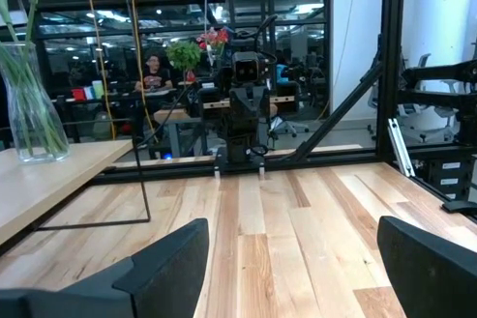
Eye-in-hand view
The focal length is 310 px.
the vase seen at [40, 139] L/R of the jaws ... Left.
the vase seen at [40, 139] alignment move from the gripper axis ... Left by 303 mm, then down by 36 mm.
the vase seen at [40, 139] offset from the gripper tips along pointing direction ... 294 mm.
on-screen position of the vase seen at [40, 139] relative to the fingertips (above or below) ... Above.
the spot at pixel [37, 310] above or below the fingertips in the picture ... Below.
